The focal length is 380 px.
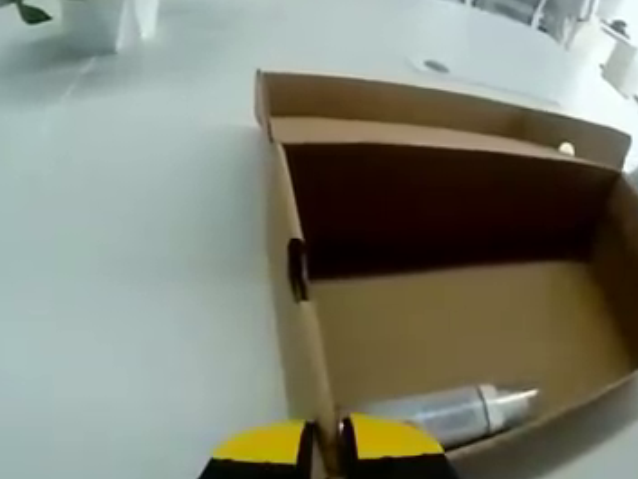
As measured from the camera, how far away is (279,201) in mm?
170

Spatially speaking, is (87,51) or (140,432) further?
(87,51)

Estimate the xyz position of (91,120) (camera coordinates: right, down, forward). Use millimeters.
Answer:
(-233, -123, 326)

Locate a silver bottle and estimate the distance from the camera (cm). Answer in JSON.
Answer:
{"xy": [445, 407], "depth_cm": 17.0}

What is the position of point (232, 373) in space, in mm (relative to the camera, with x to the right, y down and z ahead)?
(-48, 73, 197)

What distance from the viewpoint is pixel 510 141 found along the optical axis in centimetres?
37.2

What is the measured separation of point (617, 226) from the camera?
25.6 centimetres

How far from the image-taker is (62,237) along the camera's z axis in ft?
0.77

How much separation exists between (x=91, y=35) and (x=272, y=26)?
278 millimetres

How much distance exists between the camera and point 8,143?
29.3cm

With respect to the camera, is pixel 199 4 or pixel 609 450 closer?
pixel 609 450

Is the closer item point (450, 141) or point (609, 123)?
point (450, 141)

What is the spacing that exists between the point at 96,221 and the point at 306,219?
0.16m

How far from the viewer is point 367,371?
20.5 cm

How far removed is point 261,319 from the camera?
0.725 feet

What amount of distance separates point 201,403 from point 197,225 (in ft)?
0.41

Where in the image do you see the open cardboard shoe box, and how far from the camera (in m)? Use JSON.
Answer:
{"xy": [458, 324], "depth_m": 0.233}

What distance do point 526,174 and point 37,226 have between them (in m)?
0.36

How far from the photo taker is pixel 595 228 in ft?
0.92
